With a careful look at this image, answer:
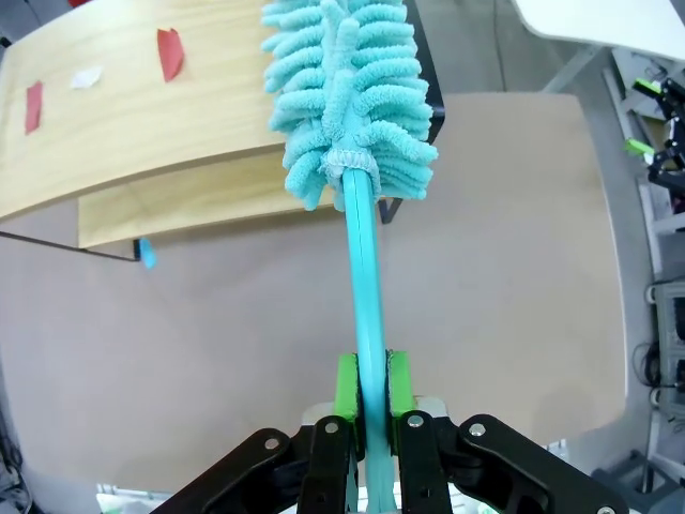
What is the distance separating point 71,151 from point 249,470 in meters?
0.271

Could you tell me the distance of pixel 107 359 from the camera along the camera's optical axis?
551 mm

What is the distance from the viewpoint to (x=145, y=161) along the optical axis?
22.7cm

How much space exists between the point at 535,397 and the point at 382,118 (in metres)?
0.578

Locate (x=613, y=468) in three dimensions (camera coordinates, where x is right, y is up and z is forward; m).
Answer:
(1.331, -0.992, 1.466)

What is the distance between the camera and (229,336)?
0.558 meters

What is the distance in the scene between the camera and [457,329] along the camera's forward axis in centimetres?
56.6

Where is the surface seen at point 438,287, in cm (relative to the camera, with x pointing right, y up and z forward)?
(13.0, -2.2, 56.9)

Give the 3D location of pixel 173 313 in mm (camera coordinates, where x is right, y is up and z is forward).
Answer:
(-277, -63, 559)

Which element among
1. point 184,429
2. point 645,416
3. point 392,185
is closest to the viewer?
point 392,185

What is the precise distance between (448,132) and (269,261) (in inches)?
13.83

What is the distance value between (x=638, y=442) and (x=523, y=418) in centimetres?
165.3

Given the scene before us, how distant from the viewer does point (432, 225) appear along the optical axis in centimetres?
57.5

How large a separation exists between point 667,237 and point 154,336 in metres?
2.231

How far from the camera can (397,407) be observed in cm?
11.1

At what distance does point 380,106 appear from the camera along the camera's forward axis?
0.423 ft

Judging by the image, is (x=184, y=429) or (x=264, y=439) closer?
(x=264, y=439)

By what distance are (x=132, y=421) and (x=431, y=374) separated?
1.636 feet

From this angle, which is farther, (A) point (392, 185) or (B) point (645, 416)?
(B) point (645, 416)

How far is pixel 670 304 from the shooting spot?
1.388 meters

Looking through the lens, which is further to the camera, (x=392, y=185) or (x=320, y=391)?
(x=320, y=391)

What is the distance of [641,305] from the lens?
5.018ft

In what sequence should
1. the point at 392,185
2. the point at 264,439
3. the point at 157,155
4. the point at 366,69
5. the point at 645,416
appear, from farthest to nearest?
the point at 645,416, the point at 157,155, the point at 392,185, the point at 366,69, the point at 264,439
